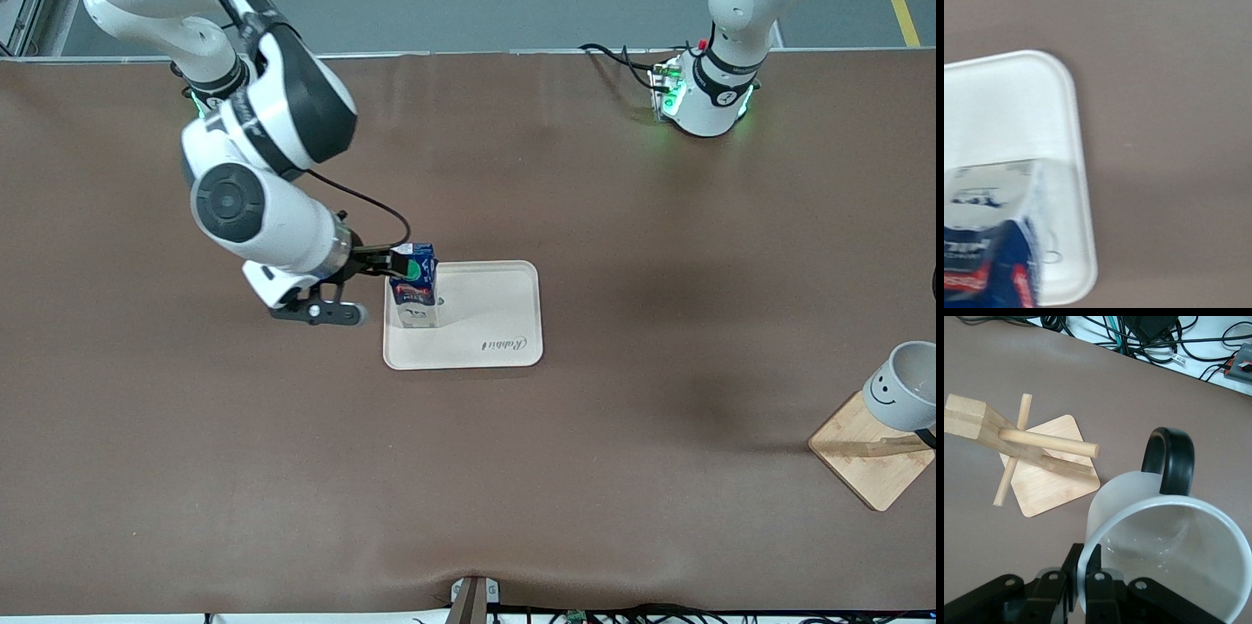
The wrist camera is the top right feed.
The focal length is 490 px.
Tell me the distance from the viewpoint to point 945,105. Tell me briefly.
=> Estimated at 378 millimeters.
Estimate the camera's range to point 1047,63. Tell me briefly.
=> Somewhere near 372 millimeters.
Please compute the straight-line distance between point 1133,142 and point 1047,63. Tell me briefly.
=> About 92 millimeters.
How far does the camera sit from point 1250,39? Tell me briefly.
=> 381 millimeters from the camera.
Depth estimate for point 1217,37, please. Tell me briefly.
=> I'd estimate 379 millimeters.
